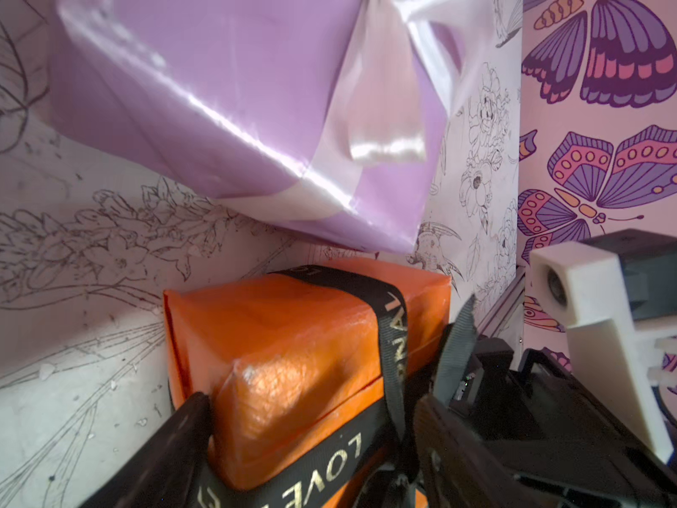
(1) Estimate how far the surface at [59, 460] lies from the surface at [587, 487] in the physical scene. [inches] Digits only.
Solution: 8.3
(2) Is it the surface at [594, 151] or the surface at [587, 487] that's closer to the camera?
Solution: surface at [587, 487]
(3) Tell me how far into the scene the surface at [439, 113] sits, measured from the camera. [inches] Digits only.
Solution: 5.1
